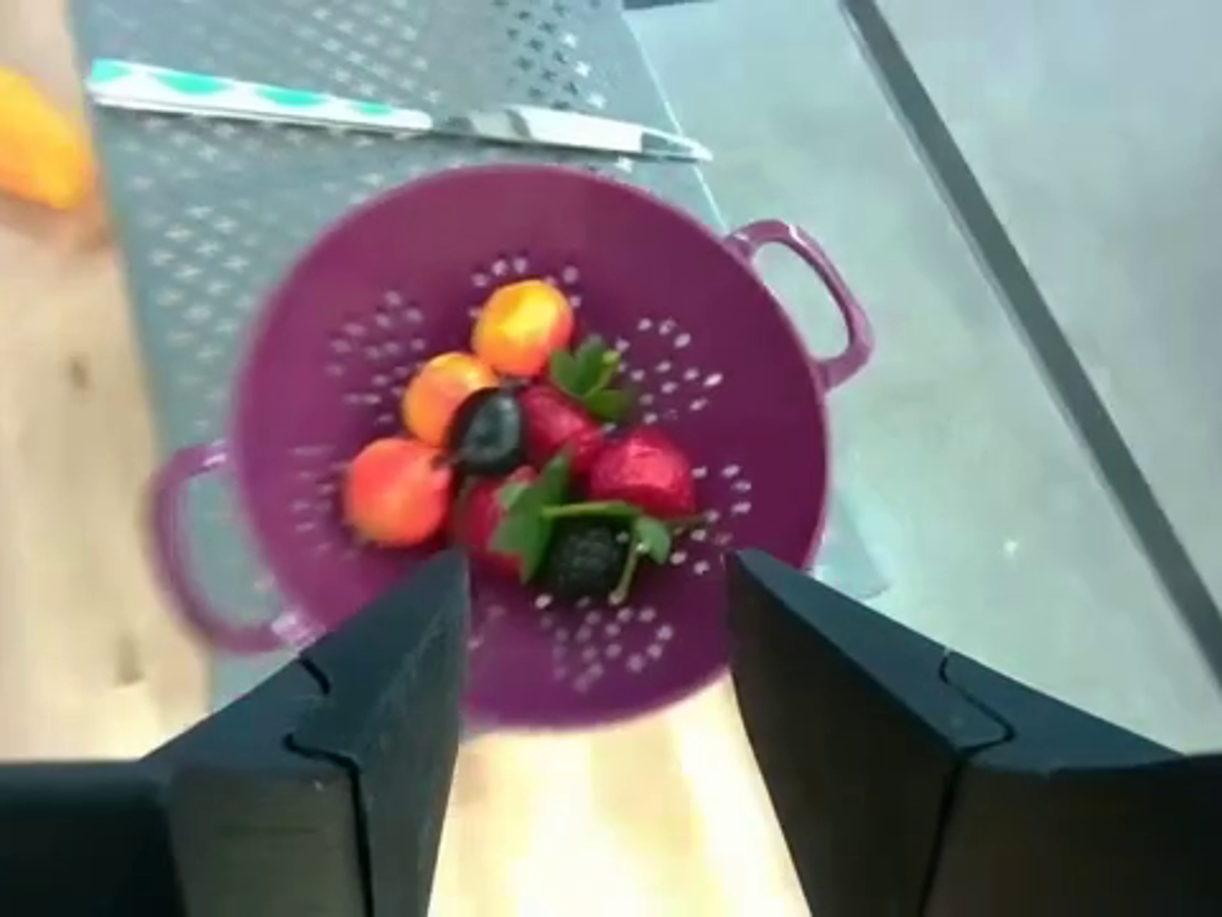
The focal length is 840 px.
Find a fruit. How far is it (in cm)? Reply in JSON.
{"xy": [395, 487], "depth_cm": 22.6}
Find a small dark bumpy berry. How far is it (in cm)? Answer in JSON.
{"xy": [586, 551], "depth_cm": 23.3}
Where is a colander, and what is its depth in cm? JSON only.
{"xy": [581, 663], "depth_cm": 20.9}
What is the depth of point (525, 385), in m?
0.246
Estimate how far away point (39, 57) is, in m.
0.462
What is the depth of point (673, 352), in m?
0.255
